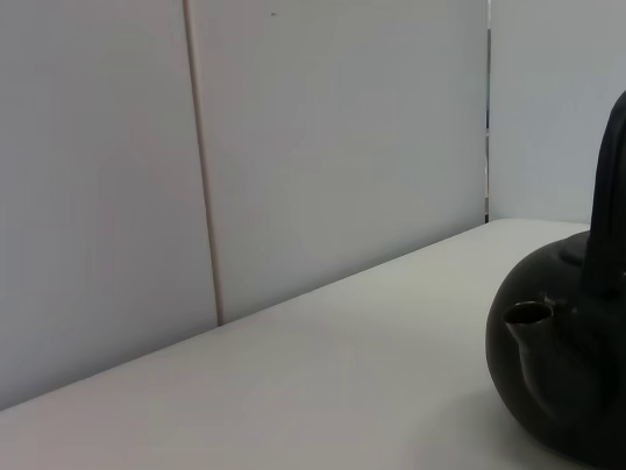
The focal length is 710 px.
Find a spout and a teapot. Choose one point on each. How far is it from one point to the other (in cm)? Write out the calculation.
Spout: at (562, 382), depth ~ 26.1 cm
Teapot: at (617, 323), depth ~ 26.8 cm
Offset across the image ~ 3.1 cm
Depth offset = 26.8 - 26.1 = 0.7 cm
Straight-line distance = sqrt(offset across the image**2 + depth offset**2) = sqrt(3.1**2 + 0.7**2) = 3.2 cm
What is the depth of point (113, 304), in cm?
43.7
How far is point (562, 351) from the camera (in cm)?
25.6
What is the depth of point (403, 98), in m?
0.65
